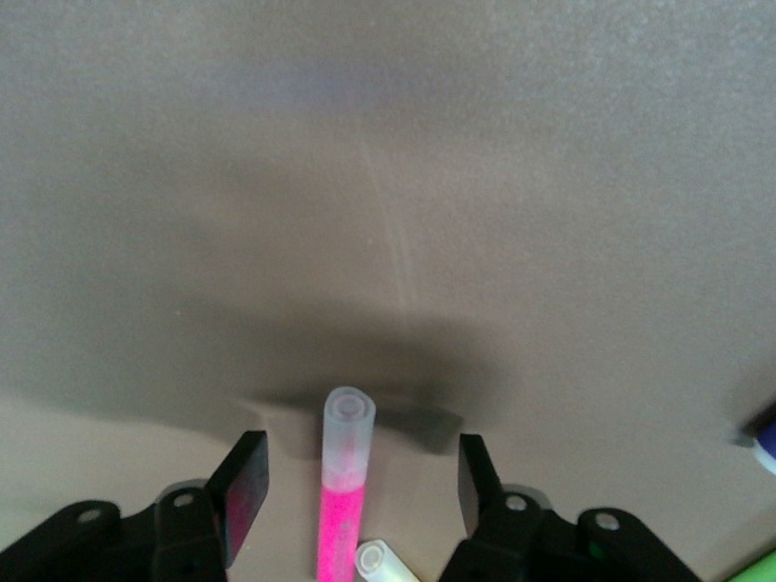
Compute the distance between the fingertips and the pink marker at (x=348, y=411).
Answer: about 0.036 metres
